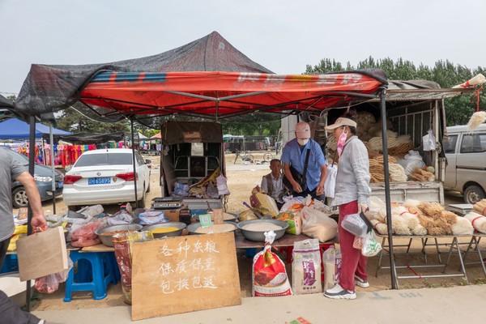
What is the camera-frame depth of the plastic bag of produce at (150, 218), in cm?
398.0
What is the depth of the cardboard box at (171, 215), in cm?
414.8
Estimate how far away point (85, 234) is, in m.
3.500
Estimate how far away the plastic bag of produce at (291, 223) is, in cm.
369.3
